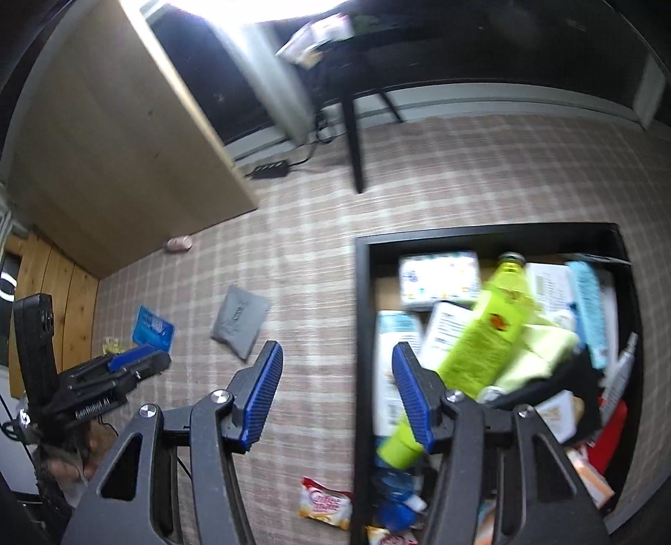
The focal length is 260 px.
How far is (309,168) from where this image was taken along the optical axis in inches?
14.16

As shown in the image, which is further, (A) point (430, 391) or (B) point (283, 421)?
(B) point (283, 421)

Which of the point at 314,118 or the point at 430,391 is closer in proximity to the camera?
the point at 430,391

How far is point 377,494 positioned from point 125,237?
556 millimetres

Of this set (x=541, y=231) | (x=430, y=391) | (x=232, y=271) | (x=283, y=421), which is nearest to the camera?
(x=430, y=391)

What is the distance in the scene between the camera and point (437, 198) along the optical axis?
0.287 meters

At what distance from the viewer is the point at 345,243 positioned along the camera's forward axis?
30.1cm

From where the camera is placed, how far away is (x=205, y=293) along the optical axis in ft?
1.116

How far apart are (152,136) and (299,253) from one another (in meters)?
0.251

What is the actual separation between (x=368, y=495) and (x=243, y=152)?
1.681 ft

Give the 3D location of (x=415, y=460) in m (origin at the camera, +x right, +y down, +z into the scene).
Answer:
(0.058, 0.136, 0.144)

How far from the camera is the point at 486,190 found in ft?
0.891

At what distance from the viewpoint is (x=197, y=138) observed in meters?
0.248

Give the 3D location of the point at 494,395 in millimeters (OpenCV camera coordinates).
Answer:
(114, 87, 144)

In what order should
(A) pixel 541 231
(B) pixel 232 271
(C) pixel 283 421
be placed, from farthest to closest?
1. (B) pixel 232 271
2. (C) pixel 283 421
3. (A) pixel 541 231

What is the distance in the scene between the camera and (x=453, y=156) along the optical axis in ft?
0.985

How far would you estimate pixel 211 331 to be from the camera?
315mm

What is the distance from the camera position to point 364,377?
7.79 inches

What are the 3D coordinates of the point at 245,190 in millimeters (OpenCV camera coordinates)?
(-125, -115, 332)

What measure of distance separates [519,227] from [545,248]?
0.052 meters

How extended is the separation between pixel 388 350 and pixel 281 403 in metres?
0.139

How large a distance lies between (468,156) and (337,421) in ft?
1.194

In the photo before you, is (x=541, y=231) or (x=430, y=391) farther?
(x=541, y=231)
